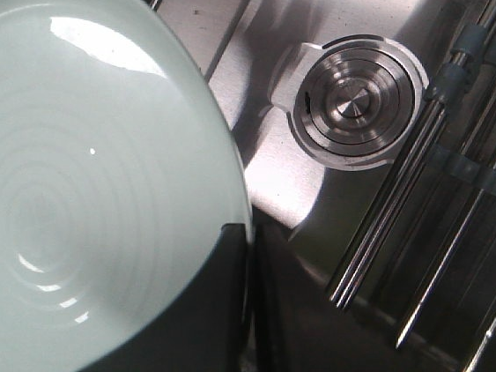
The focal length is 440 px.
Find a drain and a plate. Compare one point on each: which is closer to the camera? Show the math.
Drain: at (357, 103), depth ≈ 44.0 cm
Plate: at (107, 174), depth ≈ 15.0 cm
Compare the depths: 15.0 < 44.0
Closer: plate
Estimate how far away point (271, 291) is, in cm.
8.3
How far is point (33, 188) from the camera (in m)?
0.16
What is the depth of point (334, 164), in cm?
44.3
